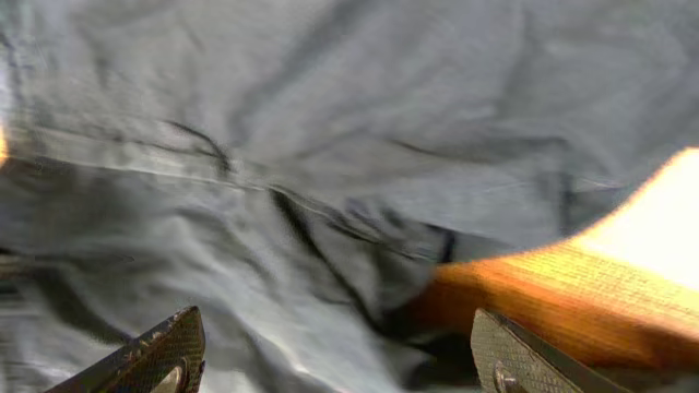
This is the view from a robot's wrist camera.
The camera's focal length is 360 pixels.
Question: At what distance from the camera does the spot at <382, 349> appear? Answer in a sentence.
Answer: I'd estimate 7.3 inches.

Question: Which lies at the greater depth: the spot at <615, 260> or the spot at <158, 23>? Tell me briefly.
Answer: The spot at <158, 23>, by depth.

Question: How much distance separates the camera from the spot at <166, 219>? Answer in a sentence.
Answer: Its depth is about 9.3 inches.

Question: How far into the scene is the spot at <271, 72>, counting from the camera? Answer in a sentence.
Answer: The camera is 7.2 inches from the spot at <271, 72>.

Question: distance camera the spot at <243, 165>
Answer in a sentence.
Answer: The camera is 8.3 inches from the spot at <243, 165>.

Question: Checking: how far is the spot at <243, 165> from the spot at <158, 23>? Tell me briefly.
Answer: About 3.7 inches, straight-line.

Question: What is the distance between the camera and the spot at <237, 104>? Answer in a sentence.
Answer: I'd estimate 7.8 inches.

